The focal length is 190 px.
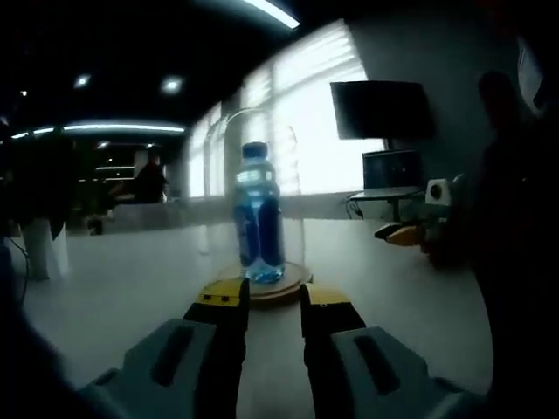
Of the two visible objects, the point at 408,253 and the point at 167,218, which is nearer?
the point at 408,253

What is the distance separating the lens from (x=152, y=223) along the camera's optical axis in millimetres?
883

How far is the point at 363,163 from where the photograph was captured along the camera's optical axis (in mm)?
1026

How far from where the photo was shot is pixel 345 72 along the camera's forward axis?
131.2cm

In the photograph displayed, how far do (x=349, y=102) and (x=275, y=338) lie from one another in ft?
3.556

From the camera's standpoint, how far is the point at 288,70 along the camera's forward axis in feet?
5.878

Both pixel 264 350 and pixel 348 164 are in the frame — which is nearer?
pixel 264 350

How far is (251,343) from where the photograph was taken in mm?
140

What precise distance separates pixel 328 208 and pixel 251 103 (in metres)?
1.799

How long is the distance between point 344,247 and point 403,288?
0.260m

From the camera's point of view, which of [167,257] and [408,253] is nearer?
[408,253]

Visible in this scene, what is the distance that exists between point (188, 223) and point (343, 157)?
1.268 m

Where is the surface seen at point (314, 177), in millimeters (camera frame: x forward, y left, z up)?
(1654, -274, 230)

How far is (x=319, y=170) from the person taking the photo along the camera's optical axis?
1.618m

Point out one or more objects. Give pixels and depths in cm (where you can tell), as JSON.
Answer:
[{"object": "clear glass dome cover", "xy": [253, 131]}, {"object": "white pot", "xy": [44, 249]}, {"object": "dark monitor", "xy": [380, 109], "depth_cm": 83.7}, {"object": "blue Mizone bottle", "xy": [259, 218], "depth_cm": 25.1}]

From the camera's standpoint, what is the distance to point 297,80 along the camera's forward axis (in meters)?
1.717

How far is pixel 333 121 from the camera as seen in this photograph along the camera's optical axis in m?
1.479

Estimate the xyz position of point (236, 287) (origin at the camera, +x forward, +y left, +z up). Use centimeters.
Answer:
(9.8, 2.8, -4.9)
